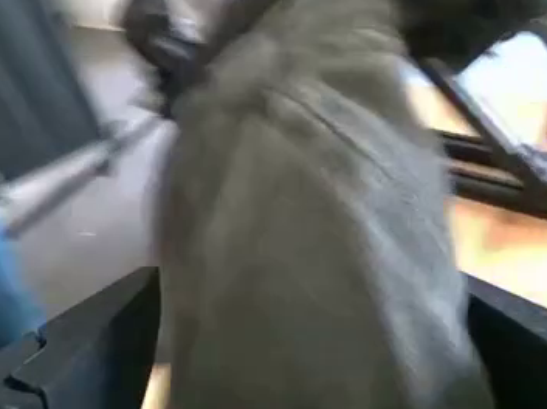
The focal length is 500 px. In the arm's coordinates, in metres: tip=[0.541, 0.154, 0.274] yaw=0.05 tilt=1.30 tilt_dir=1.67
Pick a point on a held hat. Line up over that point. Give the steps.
Held hat: at (307, 214)
Going straight down, the gripper lands at: (301, 282)
Offset right in the image ≈ 0.003 m
Offset up in the image ≈ -0.012 m, after correcting for the viewing angle (in raw pixels, the point is above the landing spot)
Image right, in the arm's axes = (cos(yaw), sin(yaw)) = (cos(0.05), sin(0.05)) = (0.999, 0.050)
Image up, in the arm's axes = (-sin(yaw), cos(yaw)) = (-0.050, 0.999)
Move = offset right × image right + offset up × image up = 0.003 × (0.999, 0.050) + (-0.012) × (-0.050, 0.999) = (0.004, -0.012) m
Target = tip + move = (0.541, 0.154) + (0.004, -0.012) = (0.545, 0.142) m
Distance to move = √(0.004² + (-0.012)²) = 0.013 m
Lined up before moving (within 0.02 m)? 0.013 < 0.02, so yes
